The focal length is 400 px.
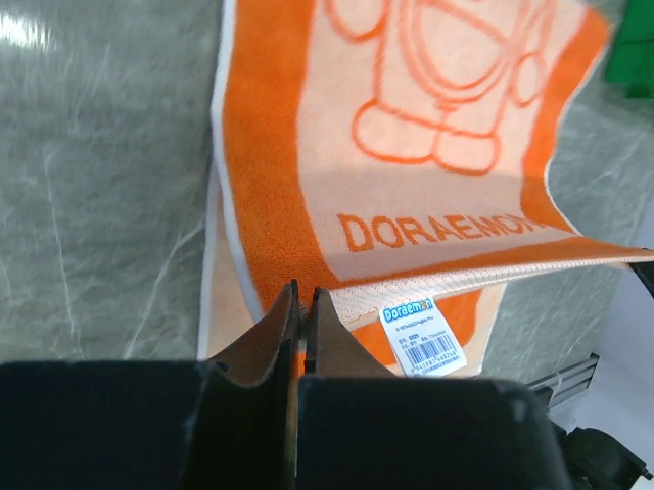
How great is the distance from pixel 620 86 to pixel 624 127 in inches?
2.61

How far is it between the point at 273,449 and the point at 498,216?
31.8 cm

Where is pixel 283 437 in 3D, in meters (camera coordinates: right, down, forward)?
(-0.007, 0.033, 0.070)

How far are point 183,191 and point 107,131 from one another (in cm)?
4.7

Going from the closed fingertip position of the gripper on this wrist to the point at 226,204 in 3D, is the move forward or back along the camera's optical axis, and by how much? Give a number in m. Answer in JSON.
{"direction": "forward", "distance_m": 0.063}

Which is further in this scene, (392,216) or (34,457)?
(392,216)

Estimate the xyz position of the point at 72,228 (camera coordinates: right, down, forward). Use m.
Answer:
(-0.125, -0.010, 0.195)

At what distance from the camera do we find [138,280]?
0.221m

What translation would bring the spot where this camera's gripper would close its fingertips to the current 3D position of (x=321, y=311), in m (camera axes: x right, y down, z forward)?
(0.005, 0.001, -0.036)

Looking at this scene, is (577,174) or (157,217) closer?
(157,217)

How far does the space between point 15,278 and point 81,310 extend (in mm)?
34

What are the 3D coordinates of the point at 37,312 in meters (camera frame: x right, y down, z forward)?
(-0.144, 0.033, 0.198)

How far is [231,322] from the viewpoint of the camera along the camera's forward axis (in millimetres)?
263

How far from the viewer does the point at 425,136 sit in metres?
0.301

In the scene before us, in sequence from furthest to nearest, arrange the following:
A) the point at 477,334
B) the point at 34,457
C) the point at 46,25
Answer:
the point at 477,334
the point at 46,25
the point at 34,457

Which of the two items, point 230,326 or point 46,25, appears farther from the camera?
point 230,326

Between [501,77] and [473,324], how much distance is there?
9.76 inches

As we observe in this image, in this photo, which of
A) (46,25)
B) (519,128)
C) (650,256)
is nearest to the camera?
(46,25)

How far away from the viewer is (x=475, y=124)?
1.076 ft

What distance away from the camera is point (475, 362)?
1.550ft

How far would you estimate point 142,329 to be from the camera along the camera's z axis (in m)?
0.232

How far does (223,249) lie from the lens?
0.245m

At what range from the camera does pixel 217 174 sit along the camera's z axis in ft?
0.748

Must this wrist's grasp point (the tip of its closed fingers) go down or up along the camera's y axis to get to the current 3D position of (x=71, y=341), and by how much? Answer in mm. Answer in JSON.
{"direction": "down", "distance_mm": 33}

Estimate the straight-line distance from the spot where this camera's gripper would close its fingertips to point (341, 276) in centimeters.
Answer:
8.5

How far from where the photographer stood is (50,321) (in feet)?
0.665

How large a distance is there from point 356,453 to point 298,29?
23.8 centimetres
